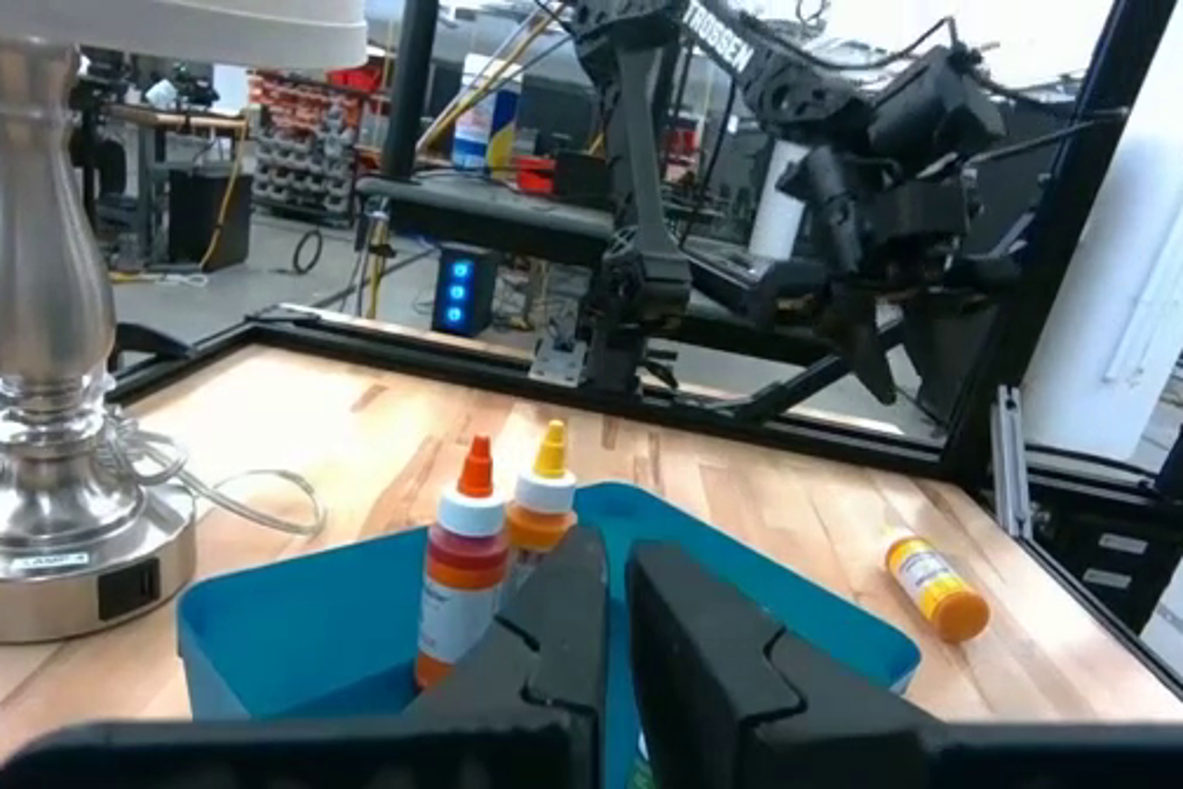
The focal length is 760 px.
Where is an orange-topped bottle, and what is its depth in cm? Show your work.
Position in the image: (468, 543)
Endpoints: (425, 559), (505, 567)
Apparent size = √((505 − 425)² + (567 − 559)²) = 80 px
Real size ≈ 3.5 cm
Distance from the camera = focal length × real size ÷ apparent size = 760 × 3.5 ÷ 80 = 33.2 cm
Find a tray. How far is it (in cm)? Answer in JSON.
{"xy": [280, 656], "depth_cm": 32.8}
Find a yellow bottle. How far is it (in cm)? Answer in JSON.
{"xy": [954, 609], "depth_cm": 52.3}
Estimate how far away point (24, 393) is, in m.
0.360
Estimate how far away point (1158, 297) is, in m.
3.238
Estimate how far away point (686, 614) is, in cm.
7.9
